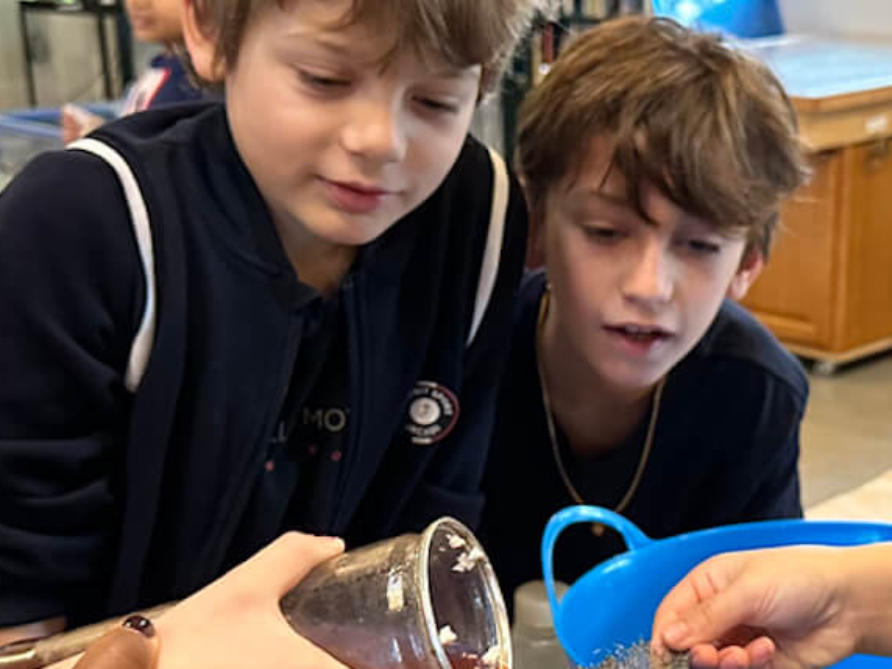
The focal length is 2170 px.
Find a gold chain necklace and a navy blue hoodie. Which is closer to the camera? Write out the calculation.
Gold chain necklace: at (559, 445), depth ~ 168.0 cm
Navy blue hoodie: at (201, 382), depth ~ 135.4 cm
Comparison: 135.4 < 168.0
Closer to the camera: navy blue hoodie
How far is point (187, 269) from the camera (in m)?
1.339
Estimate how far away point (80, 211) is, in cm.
131.1
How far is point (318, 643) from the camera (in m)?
0.997
